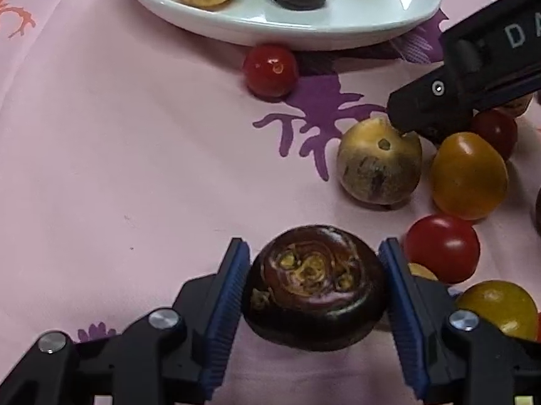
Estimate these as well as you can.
Using a depth slice that isolates whichever of the dark fruit seen at (x=313, y=292) and the tan fruit seen at (x=380, y=165) is nearer, would the slice exclude the tan fruit seen at (x=380, y=165)? Answer: yes
If you slide a card upward over the picture from the bottom, which of the dark fruit seen at (x=313, y=292) or the tan fruit seen at (x=380, y=165) disappears later? Answer: the tan fruit
Would the camera flash's light be stronger by the time it reached the tan fruit seen at (x=380, y=165) than at the dark fruit seen at (x=313, y=292)? Answer: no
The tan fruit seen at (x=380, y=165) would linger in the frame longest under a pan in which direction, left or right? Answer: right
Discarding the one that sits lower in the picture, which of the dark fruit seen at (x=313, y=292) or the tan fruit seen at (x=380, y=165) is kept? Answer: the tan fruit
